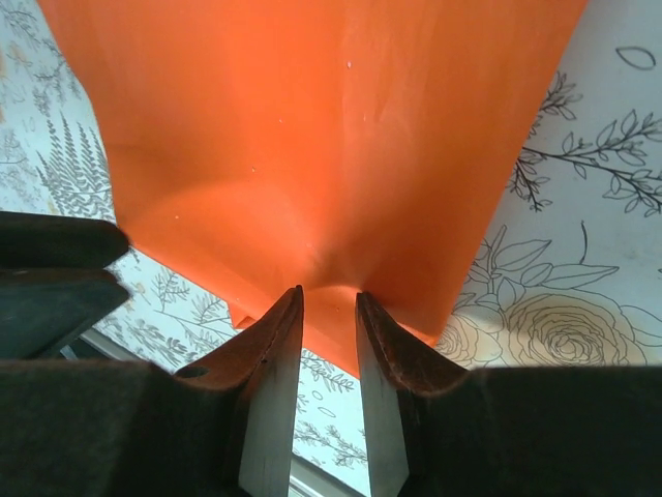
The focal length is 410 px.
Tell me the distance from the camera to the spot at 393,53. In cm, please. Use a full sentence. -> The distance between the camera and the spot at 393,53 comes out to 10.5 centimetres.
Need depth of the spot at 531,268 from the camera. In cm, please. Use a full sentence. -> The spot at 531,268 appears at a camera distance of 12.0 centimetres.
Measured from the camera, is the spot at 3,226 farther than the spot at 563,483? Write 1 for yes and 0 for no. -> 1
